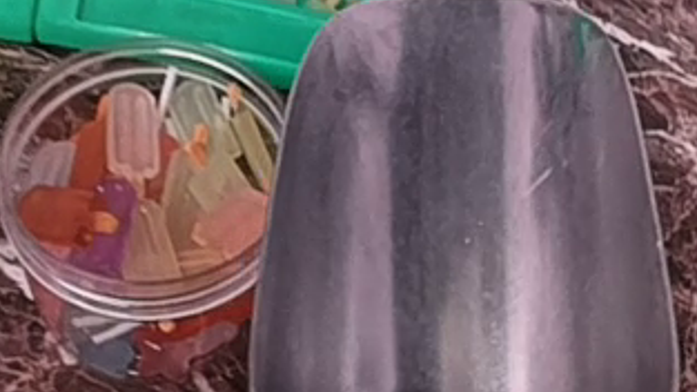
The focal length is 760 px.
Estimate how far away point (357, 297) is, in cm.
10.9
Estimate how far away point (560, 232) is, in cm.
11.4
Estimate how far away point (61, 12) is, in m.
0.230
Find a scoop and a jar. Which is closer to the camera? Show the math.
Scoop: pixel (464, 368), depth: about 10.8 cm
Jar: pixel (132, 145), depth: about 19.9 cm
Depths: 10.8 < 19.9
Closer: scoop
